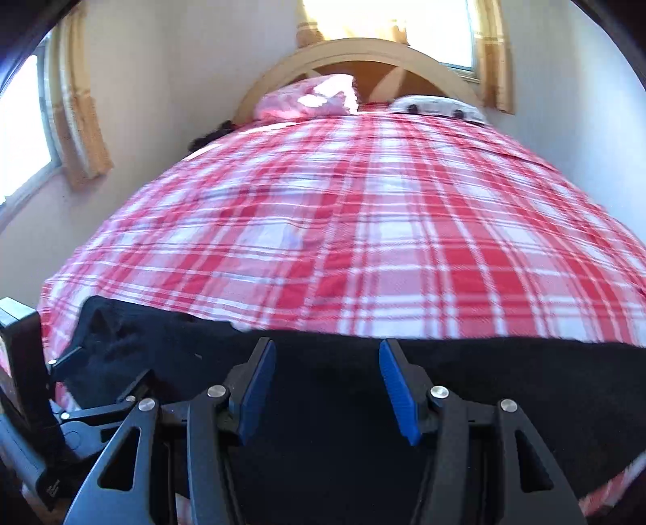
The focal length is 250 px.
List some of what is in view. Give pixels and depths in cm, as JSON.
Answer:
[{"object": "bed", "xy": [363, 226], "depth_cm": 30.7}]

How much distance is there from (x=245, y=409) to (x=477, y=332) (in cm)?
16.4

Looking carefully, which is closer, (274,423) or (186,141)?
(274,423)

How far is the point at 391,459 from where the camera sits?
0.101m

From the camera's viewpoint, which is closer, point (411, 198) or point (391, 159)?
point (411, 198)

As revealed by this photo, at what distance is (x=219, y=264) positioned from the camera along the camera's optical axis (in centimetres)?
29.2

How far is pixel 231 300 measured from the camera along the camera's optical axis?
0.807ft

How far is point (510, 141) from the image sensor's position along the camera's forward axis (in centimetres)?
77.3

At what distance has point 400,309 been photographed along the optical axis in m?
0.190

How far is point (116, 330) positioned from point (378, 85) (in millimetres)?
1820

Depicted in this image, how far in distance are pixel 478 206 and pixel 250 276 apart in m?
0.347

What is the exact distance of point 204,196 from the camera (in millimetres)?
455

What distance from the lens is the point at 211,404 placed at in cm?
6.4

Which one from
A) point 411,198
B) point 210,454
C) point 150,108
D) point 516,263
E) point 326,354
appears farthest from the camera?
point 150,108

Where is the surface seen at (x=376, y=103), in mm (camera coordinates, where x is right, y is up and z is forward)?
(335, 1164, 1333)

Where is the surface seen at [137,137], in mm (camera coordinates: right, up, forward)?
(-1302, 969, 1131)

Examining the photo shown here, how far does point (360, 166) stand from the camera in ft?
1.570

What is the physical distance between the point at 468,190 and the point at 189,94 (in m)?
2.198
